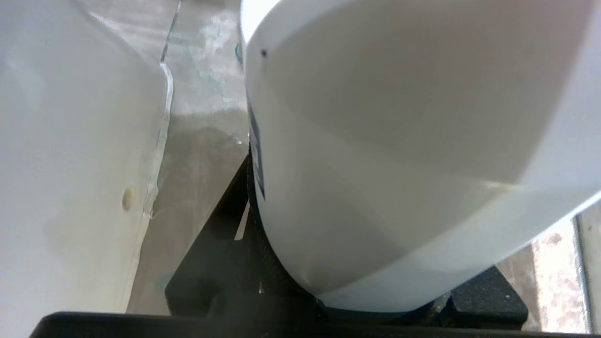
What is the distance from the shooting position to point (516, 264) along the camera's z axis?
271 millimetres

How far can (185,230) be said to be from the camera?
0.263m

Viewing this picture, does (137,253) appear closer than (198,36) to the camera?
Yes

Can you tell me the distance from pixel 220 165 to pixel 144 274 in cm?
11.1

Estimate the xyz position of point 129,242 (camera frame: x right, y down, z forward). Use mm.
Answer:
(-136, 58, 237)

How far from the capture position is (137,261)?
0.248 m

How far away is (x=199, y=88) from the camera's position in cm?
30.2

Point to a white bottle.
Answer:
[398, 155]

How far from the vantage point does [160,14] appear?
0.318 m

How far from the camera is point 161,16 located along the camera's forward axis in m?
0.318

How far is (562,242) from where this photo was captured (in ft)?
0.860

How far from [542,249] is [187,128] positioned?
338 millimetres

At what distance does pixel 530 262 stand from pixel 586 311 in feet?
0.168

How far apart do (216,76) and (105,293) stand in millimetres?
213

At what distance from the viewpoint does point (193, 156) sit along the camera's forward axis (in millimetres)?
282

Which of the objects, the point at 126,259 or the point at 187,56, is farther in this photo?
the point at 187,56

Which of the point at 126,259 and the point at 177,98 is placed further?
the point at 177,98

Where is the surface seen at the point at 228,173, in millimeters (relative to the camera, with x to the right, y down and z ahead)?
(-69, 4, 282)
